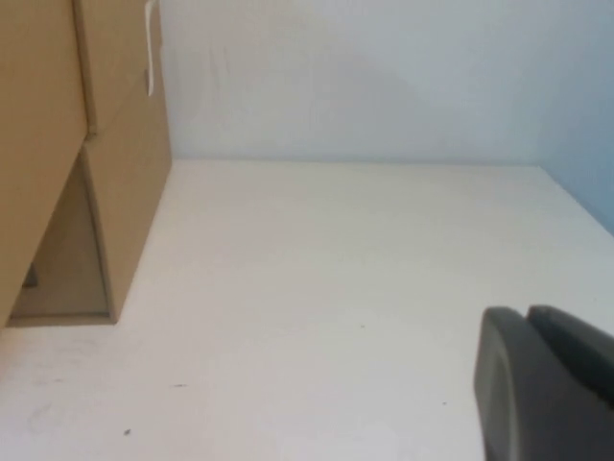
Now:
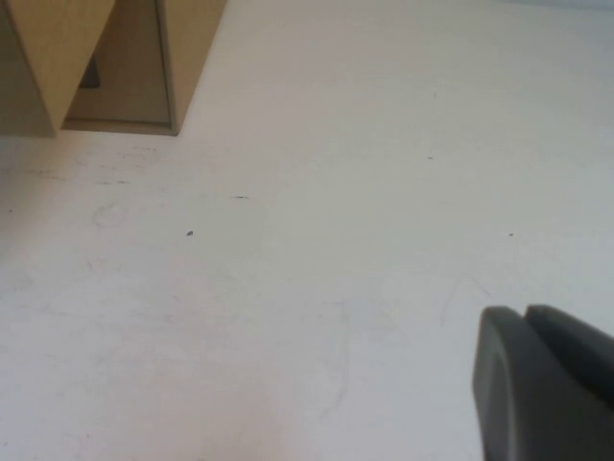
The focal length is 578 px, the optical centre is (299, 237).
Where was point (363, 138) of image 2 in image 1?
[295, 311]
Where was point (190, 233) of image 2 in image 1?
[127, 432]
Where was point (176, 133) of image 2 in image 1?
[114, 322]
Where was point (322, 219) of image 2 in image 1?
[259, 400]
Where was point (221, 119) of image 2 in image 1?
[159, 303]
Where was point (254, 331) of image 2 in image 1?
out of view
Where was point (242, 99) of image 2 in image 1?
[180, 280]
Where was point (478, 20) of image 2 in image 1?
[393, 187]
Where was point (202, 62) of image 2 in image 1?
[142, 247]
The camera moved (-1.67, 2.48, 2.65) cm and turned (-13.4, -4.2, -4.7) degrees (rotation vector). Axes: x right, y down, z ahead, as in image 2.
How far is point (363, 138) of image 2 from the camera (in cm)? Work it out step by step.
Match in image 1: (295, 311)
Lens distortion: small
Corrected for the turn = (295, 311) rotated by (13.4, 4.2, 4.7) degrees = (337, 176)
Parallax in y = 176 − 138 = 38 px
Pixels from centre = 176 − 237 = -61 px
Depth = (focal length × move down − pixels from centre × move ahead) / parallax = (578 × 2.48 − (-61) × 2.65) / 38 = (1433.44 − (-161.65)) / 38 = 1595.09 / 38 = 42.0 cm
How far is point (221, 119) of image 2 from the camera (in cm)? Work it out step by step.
Match in image 1: (159, 303)
Lens distortion: small
Corrected for the turn = (159, 303) rotated by (13.4, 4.2, 4.7) degrees = (204, 157)
Parallax in y = 157 − 119 = 38 px
Pixels from centre = 157 − 237 = -80 px
Depth = (focal length × move down − pixels from centre × move ahead) / parallax = (578 × 2.48 − (-80) × 2.65) / 38 = (1433.44 − (-212)) / 38 = 1645.44 / 38 = 43.3 cm
